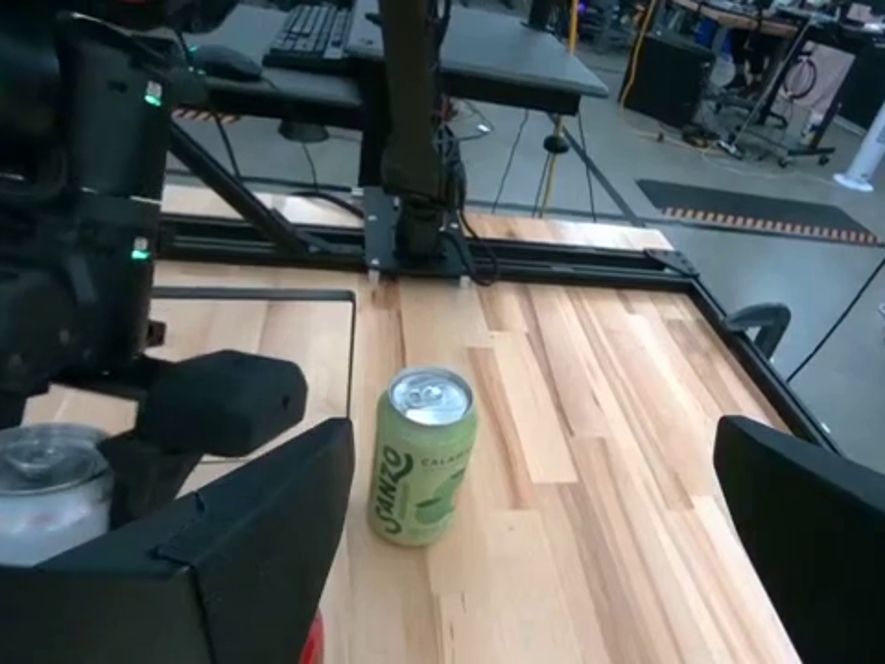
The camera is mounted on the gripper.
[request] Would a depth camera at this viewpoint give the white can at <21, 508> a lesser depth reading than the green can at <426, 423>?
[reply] Yes.
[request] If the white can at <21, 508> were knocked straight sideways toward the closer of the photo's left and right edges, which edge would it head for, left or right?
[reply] Left.
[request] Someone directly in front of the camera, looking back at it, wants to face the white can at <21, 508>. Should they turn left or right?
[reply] Right.
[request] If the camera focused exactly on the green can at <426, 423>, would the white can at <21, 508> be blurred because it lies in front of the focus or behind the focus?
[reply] In front of the focus.
